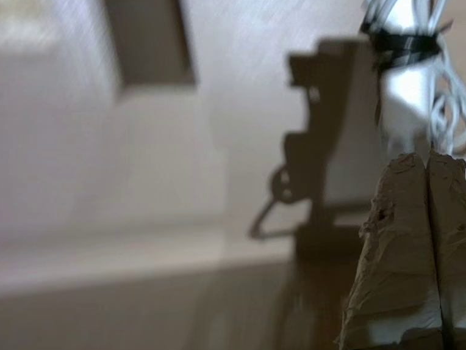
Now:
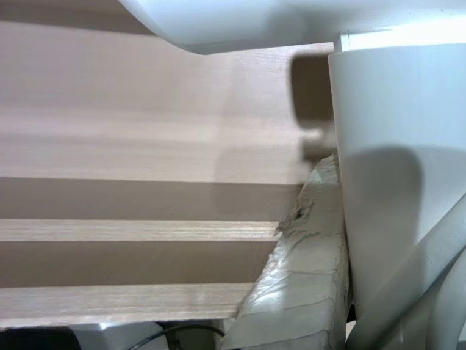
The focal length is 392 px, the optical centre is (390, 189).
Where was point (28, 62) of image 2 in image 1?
out of view
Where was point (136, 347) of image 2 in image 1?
out of view
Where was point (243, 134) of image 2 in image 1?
[197, 261]
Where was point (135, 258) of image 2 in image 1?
out of view
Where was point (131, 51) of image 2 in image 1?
[19, 190]
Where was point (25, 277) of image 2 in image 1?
out of view
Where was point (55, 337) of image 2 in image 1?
out of view
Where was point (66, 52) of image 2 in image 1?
out of view
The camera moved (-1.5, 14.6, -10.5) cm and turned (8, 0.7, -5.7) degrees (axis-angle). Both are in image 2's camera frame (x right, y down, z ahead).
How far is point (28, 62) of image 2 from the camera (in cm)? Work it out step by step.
Same point in image 1: out of view, so can't triangulate
Depth by eye ~ 35.7 cm
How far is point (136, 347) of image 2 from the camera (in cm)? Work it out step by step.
Same point in image 1: out of view, so can't triangulate
Depth by eye ~ 47.0 cm
